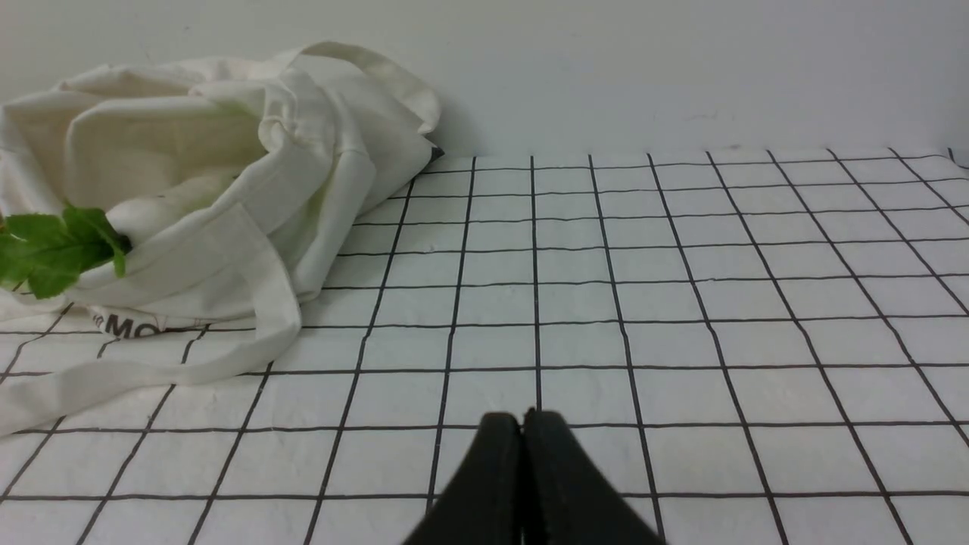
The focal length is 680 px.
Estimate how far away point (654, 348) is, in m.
0.38
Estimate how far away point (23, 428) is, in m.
0.33
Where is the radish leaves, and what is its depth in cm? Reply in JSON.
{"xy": [52, 245], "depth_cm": 37.6}
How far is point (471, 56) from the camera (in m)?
0.54
